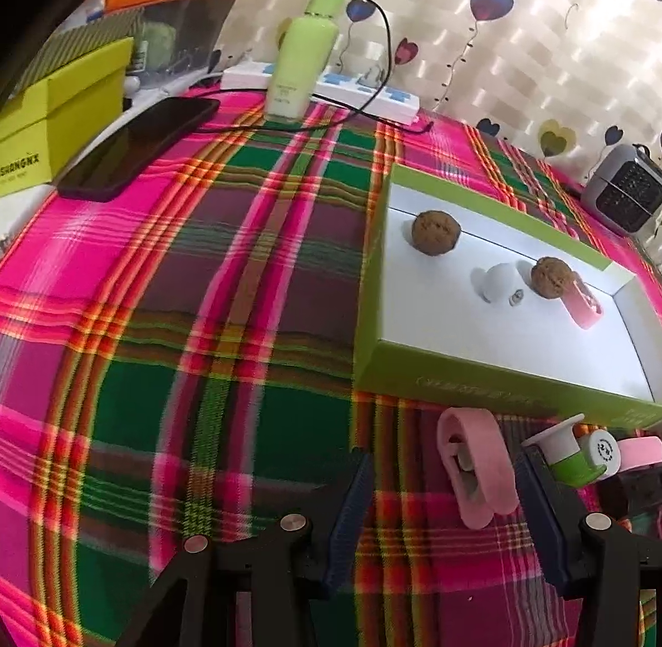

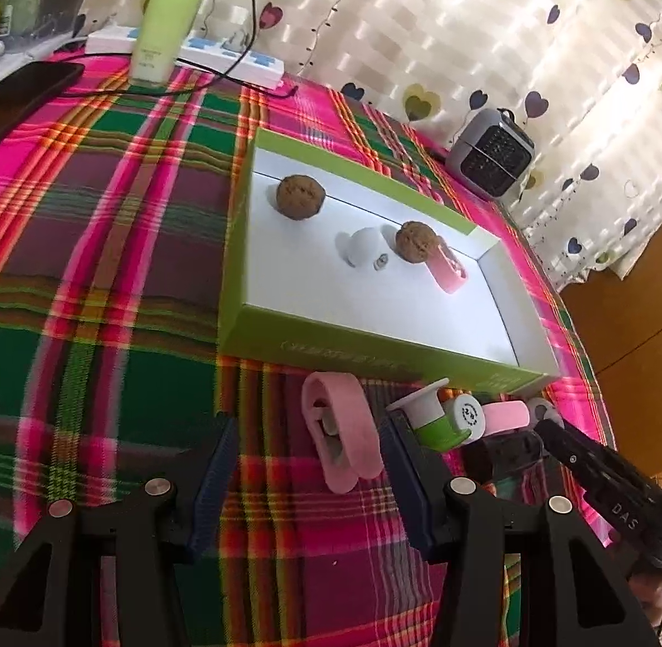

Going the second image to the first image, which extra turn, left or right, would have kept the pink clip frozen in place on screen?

Right.

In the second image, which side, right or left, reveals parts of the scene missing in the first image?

Right.

